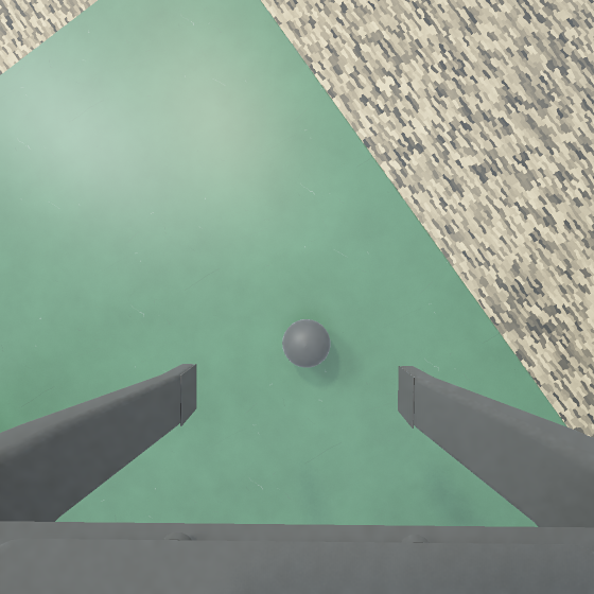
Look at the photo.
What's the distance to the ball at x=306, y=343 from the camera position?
24.7 centimetres
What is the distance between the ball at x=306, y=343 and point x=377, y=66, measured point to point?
136.2 centimetres
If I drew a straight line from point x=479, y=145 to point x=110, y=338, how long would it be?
139.2 centimetres
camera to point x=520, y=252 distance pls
115.6 centimetres
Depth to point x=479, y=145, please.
116.3 centimetres
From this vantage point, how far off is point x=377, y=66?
118.0 centimetres
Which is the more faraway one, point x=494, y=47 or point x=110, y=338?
Point x=494, y=47
